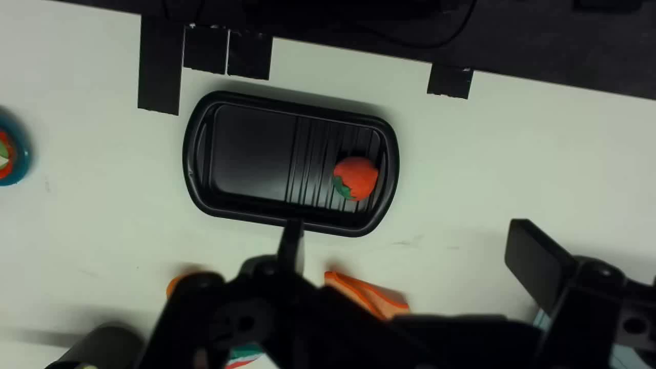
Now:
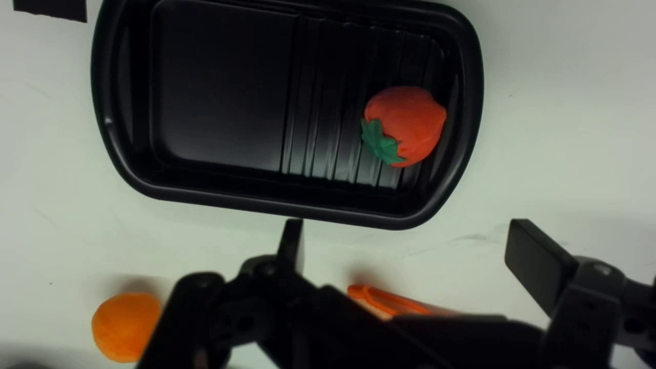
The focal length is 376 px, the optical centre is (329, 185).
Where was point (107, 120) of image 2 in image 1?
[190, 171]
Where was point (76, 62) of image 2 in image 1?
[170, 136]
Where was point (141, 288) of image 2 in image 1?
[195, 272]
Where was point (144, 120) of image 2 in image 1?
[207, 170]
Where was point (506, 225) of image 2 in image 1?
[421, 236]
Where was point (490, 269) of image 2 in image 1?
[414, 263]
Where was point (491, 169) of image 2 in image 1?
[410, 202]
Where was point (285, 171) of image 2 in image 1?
[288, 201]
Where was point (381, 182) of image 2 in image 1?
[345, 209]
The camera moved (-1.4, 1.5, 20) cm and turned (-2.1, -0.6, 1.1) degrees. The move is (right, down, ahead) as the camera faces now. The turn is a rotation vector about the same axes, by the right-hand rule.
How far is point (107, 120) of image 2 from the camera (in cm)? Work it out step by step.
In image 1: (190, 171)
Lens distortion: small
With the camera's turn undone = (190, 171) rotated by (2.1, 0.6, -1.1) degrees = (194, 160)
Parallax in x = 194 - 107 = 87 px
Pixels from centre = 194 - 329 = -135 px
Depth = (focal length * move right - pixels from centre * move ahead) / parallax = (376 * (-1.4) - (-135) * 20) / 87 = (-526.4 - (-2700)) / 87 = 2173.6 / 87 = 25.0 cm
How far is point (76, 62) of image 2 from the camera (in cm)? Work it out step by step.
In image 1: (170, 136)
Lens distortion: small
With the camera's turn undone = (170, 136) rotated by (2.1, 0.6, -1.1) degrees = (173, 125)
Parallax in x = 173 - 76 = 97 px
Pixels from centre = 173 - 329 = -156 px
Depth = (focal length * move right - pixels from centre * move ahead) / parallax = (376 * (-1.4) - (-156) * 20) / 97 = (-526.4 - (-3120)) / 97 = 2593.6 / 97 = 26.7 cm
